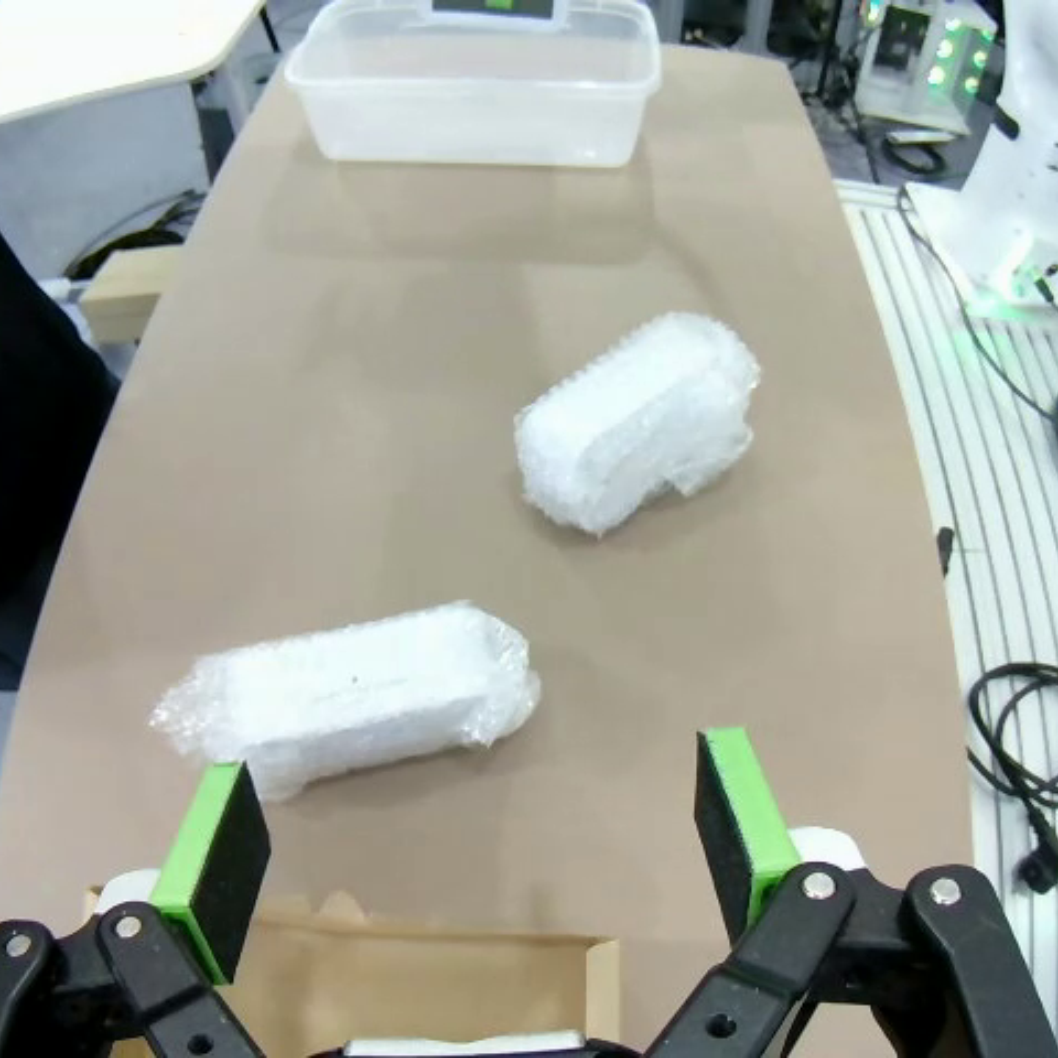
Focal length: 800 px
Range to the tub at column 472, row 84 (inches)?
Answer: About 23.0 in from the camera.
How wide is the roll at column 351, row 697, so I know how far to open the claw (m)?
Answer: 0.071 m
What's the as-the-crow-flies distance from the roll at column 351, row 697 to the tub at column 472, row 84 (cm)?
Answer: I'd say 50.0 cm.
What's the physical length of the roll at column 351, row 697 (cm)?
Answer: It measures roughly 17.4 cm.
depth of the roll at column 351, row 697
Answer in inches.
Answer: Somewhere near 14.7 in.
